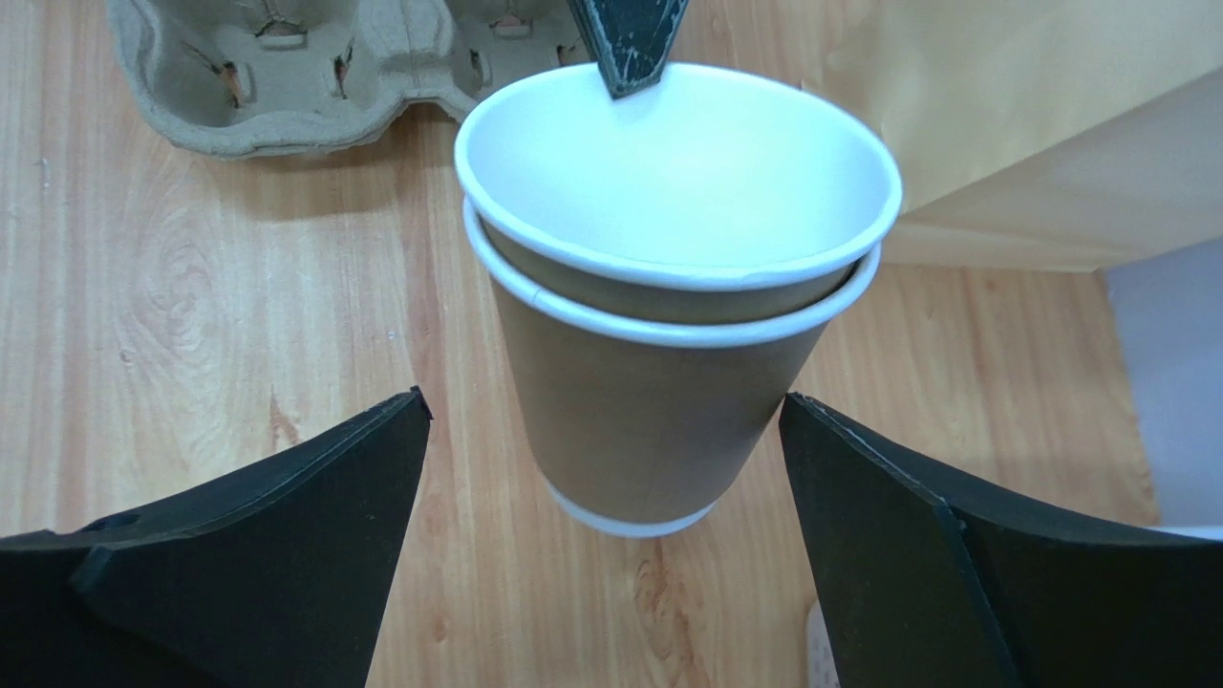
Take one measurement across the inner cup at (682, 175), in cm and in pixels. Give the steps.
True size ≈ 8.5 cm
Edge pixels: (455, 155), (900, 196)
Size in the image = √((900 − 455)² + (196 − 155)²) = 447 px
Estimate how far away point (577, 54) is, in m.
0.31
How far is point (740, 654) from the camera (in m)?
0.30
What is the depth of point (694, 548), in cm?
30.5
